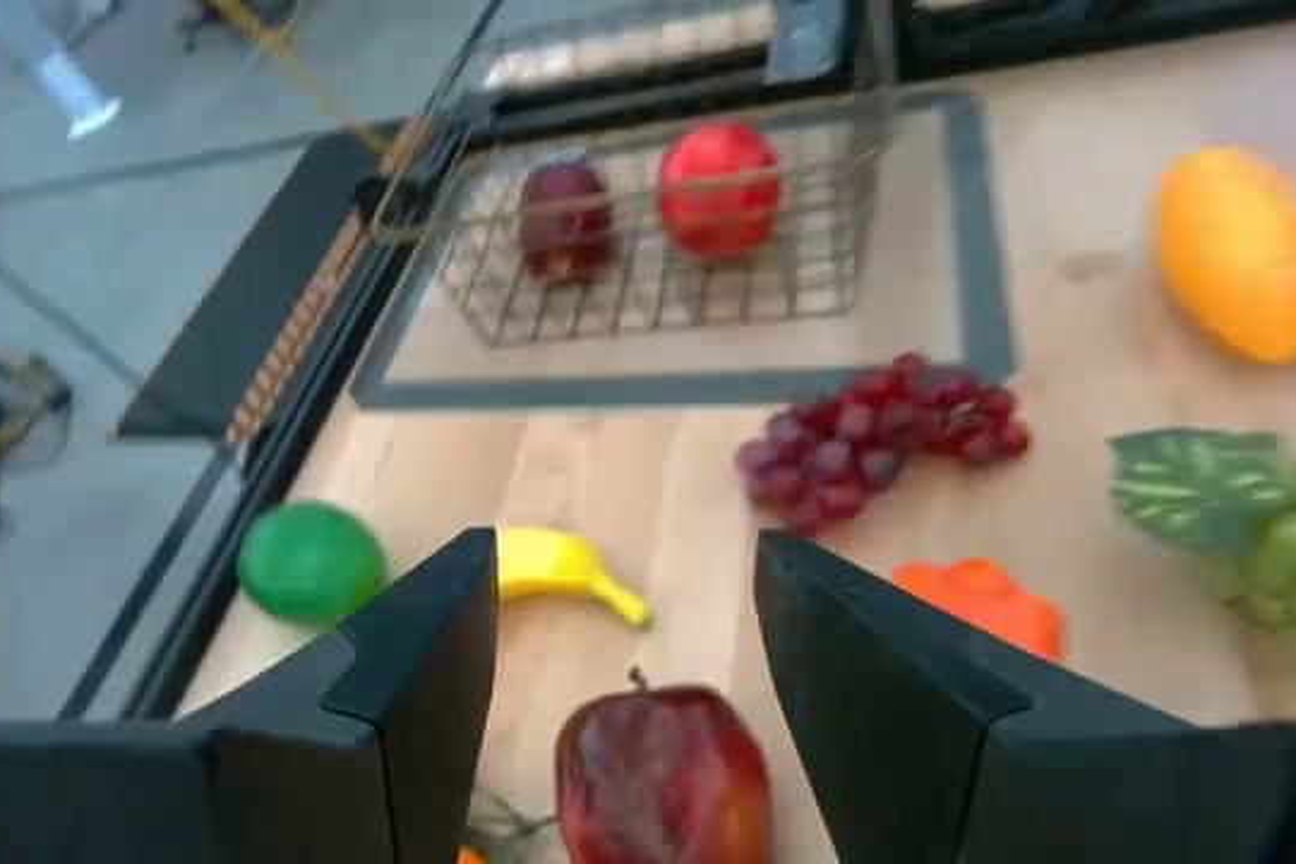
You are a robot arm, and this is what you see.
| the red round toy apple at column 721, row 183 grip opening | 6.9 cm |
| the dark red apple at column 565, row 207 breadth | 6.0 cm |
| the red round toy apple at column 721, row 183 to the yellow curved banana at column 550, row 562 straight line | 22.2 cm |
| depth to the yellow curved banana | 37.9 cm |
